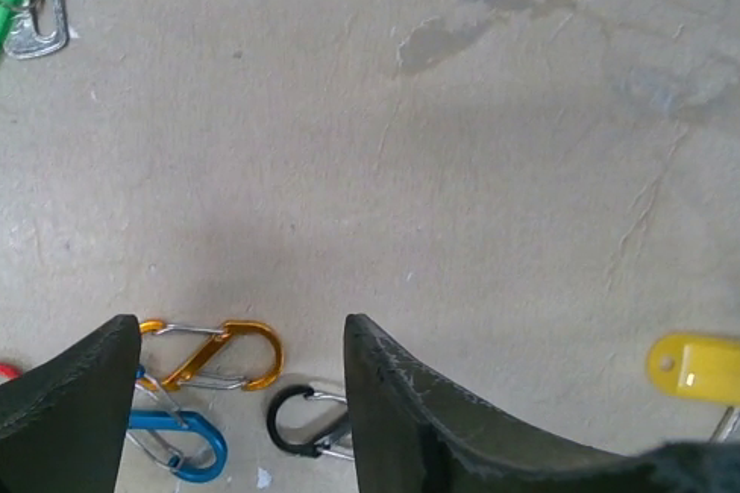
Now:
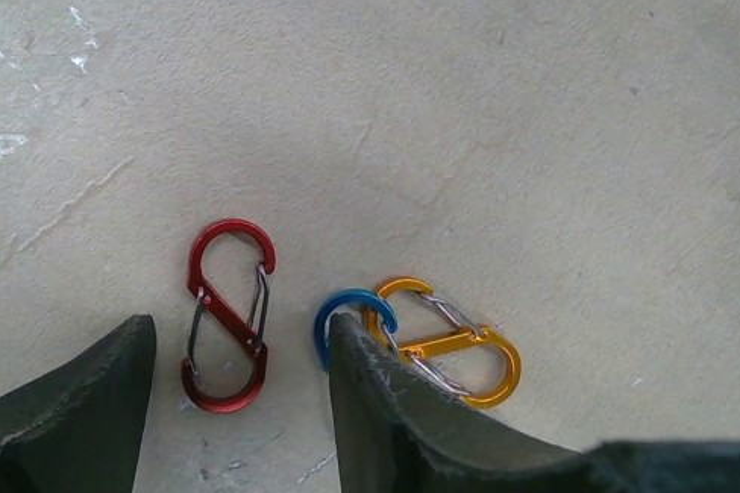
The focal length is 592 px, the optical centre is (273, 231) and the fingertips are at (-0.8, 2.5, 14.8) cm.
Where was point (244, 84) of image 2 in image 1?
out of view
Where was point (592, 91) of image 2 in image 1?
[200, 81]
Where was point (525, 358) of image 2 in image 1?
[289, 321]
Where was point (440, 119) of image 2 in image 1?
[88, 189]
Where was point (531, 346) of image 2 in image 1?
[289, 308]
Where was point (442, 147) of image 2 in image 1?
[104, 210]
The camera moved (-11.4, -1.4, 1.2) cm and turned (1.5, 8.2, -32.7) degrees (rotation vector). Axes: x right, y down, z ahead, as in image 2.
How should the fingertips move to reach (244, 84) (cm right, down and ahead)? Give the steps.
In image 1: out of view, so can't triangulate
Depth: about 15.2 cm
Right of the camera = (x - centre x) * depth / focal length = (244 - 273) * 15.2 / 592 = -0.7 cm
Down from the camera = (y - centre y) * depth / focal length = (84 - 231) * 15.2 / 592 = -3.8 cm
From the fingertips = (right, down, depth) - fingertips = (-0.7, -3.8, 15.2) - (-0.8, 2.5, 14.8) = (0.1, -6.3, 0.4) cm
Between the fingers? no
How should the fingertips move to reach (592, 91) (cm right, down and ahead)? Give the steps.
In image 1: (200, 81)
Lens distortion: small
Corrected for the turn = (200, 81) rotated by (-1.5, -8.2, 32.7) degrees = (208, 55)
Parallax in x = 208 - 592 = -384 px
Pixels from centre = 208 - 273 = -65 px
Depth = (focal length * move right - pixels from centre * move ahead) / parallax = (592 * (-11.4) - (-65) * 1.2) / (-384) = (-6748.8 - (-78)) / (-384) = -6670.8 / (-384) = 17.4 cm
Right of the camera = (x - centre x) * depth / focal length = (592 - 273) * 17.4 / 592 = 9.4 cm
Down from the camera = (y - centre y) * depth / focal length = (91 - 231) * 17.4 / 592 = -4.1 cm
From the fingertips = (right, down, depth) - fingertips = (9.4, -4.1, 17.4) - (-0.8, 2.5, 14.8) = (10.2, -6.6, 2.6) cm
Between the fingers? no
